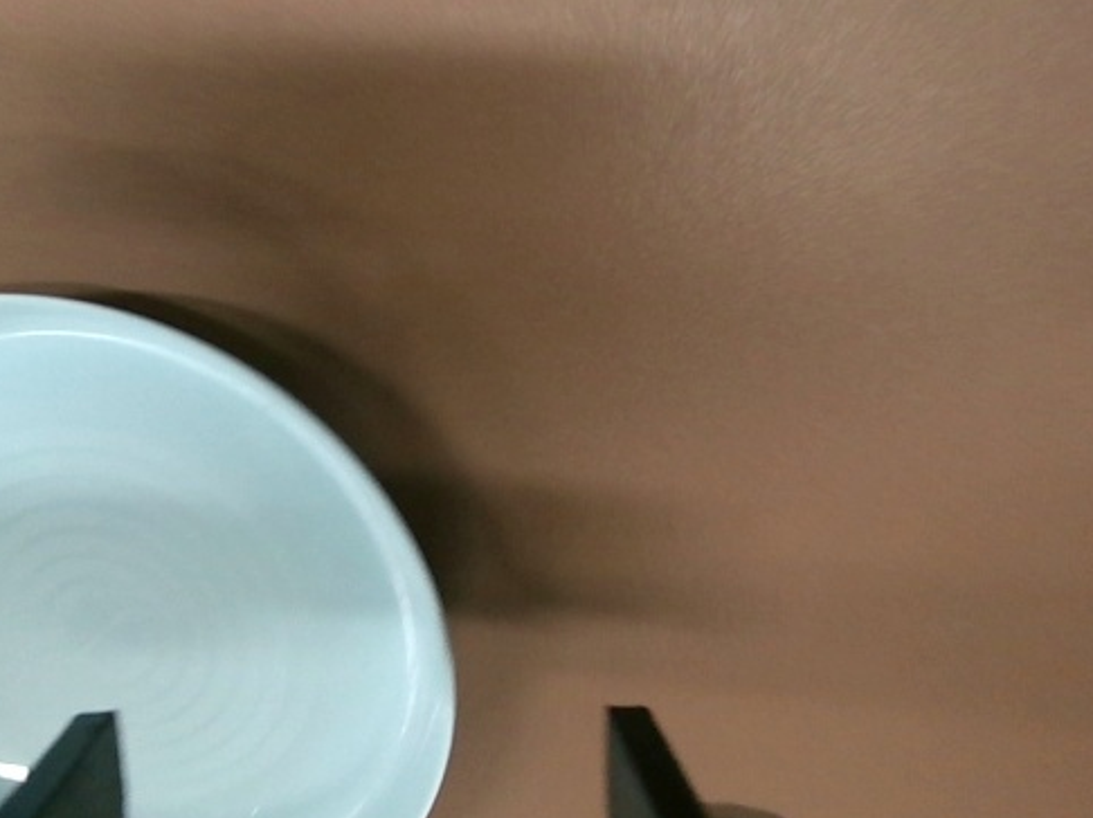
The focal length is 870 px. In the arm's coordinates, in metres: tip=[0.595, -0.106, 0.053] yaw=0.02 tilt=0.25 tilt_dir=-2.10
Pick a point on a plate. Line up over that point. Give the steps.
Plate: pixel (3, 515)
Where the gripper would land: (399, 602)
Error right in the image ≈ -0.101 m
Error up in the image ≈ 0.015 m
Image right, in the arm's axes = (cos(yaw), sin(yaw)) = (cos(0.02), sin(0.02)) = (1.000, 0.020)
Image up, in the arm's axes = (-sin(yaw), cos(yaw)) = (-0.020, 1.000)
Move = error right × image right + error up × image up = -0.101 × (1.000, 0.020) + 0.015 × (-0.020, 1.000) = (-0.101, 0.013) m
Target = tip + move = (0.595, -0.106) + (-0.101, 0.013) = (0.494, -0.093) m
Length of the move = √((-0.101)² + 0.013²) = 0.102 m
Lined up already (within 0.02 m)? 0.102 ≥ 0.02, so no
